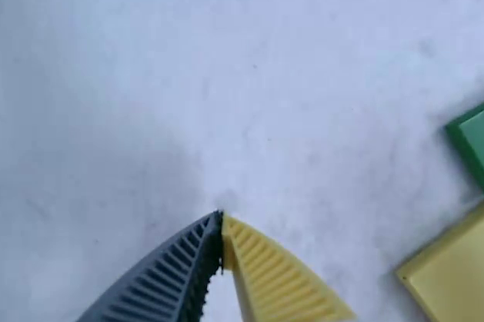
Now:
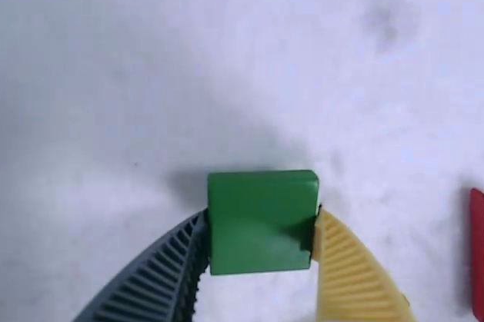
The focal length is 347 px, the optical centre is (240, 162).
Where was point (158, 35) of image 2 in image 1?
out of view
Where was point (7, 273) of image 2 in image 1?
[124, 199]
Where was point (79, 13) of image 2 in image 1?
out of view
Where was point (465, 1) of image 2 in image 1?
out of view
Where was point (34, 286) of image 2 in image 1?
[149, 211]
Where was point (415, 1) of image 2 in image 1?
out of view
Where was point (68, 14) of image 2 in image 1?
out of view
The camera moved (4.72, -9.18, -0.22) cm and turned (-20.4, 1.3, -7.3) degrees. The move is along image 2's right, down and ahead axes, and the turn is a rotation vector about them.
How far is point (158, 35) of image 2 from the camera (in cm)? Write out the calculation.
Same point in image 1: out of view, so can't triangulate
Estimated depth ≈ 11.6 cm
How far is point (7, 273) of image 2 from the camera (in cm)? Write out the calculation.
Same point in image 1: (124, 199)
Lens distortion: small
With the camera's turn undone = (124, 199) rotated by (20.4, -1.3, 7.3) degrees = (115, 57)
Disparity in y = 57 − 273 = -216 px
Pixels from centre = 57 − 162 = -105 px
Depth = (focal length × move down − pixels from centre × move ahead) / disparity = (347 × (-9.18) − (-105) × (-0.22)) / (-216) = (-3185.46 − 23.1) / (-216) = -3208.56 / (-216) = 14.9 cm
